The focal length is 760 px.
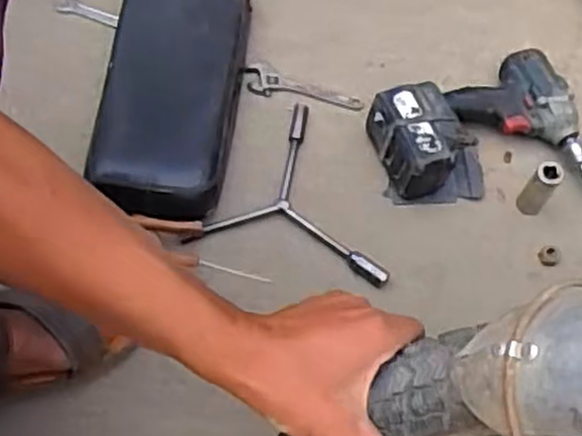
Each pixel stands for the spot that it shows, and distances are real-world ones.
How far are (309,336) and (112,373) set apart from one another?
0.368 m

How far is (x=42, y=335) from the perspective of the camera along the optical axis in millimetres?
706

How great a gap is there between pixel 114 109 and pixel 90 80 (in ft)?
0.340

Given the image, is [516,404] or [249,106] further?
[249,106]

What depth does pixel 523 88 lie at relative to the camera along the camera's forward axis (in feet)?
2.835

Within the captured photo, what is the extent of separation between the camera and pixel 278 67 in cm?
90.5

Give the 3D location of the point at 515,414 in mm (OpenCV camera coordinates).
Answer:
(116, 101, 382)

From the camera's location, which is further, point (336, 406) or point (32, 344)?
point (32, 344)

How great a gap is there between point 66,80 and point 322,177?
31.8 cm

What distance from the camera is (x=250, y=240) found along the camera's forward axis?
817 mm

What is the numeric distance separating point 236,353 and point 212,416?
340 millimetres

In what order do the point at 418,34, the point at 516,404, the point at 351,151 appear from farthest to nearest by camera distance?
the point at 418,34 → the point at 351,151 → the point at 516,404

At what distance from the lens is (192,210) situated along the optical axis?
792 millimetres

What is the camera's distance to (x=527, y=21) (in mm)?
971

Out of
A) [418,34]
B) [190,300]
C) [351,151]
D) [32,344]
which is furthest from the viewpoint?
[418,34]

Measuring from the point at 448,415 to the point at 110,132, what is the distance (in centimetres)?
51.4

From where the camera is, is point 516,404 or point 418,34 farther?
point 418,34

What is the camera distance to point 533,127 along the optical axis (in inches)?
33.48

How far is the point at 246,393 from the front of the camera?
0.430 metres

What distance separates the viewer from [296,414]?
0.427 meters

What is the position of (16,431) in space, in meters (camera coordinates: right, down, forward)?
(-0.250, 0.196, 0.709)

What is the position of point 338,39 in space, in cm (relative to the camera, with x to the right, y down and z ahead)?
(5.9, -22.2, 93.9)

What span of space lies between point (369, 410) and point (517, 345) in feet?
0.338
